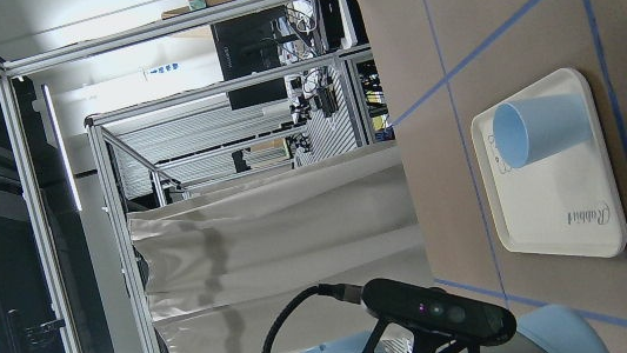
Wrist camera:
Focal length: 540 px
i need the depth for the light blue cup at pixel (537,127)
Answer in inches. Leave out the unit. 23.0
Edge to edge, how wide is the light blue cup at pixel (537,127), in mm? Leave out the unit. 65
